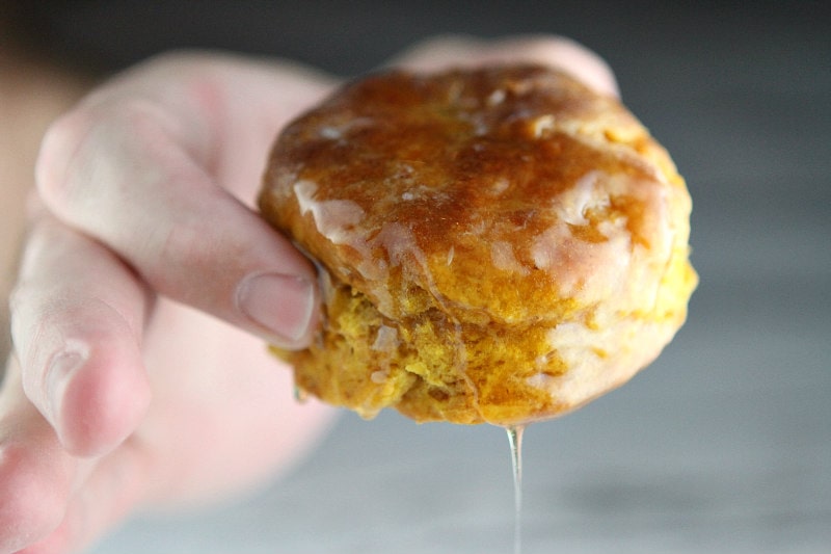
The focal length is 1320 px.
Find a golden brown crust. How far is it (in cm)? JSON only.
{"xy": [481, 243], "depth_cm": 18.6}
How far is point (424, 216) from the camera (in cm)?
18.8
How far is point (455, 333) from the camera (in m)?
0.192
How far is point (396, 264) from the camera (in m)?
0.188
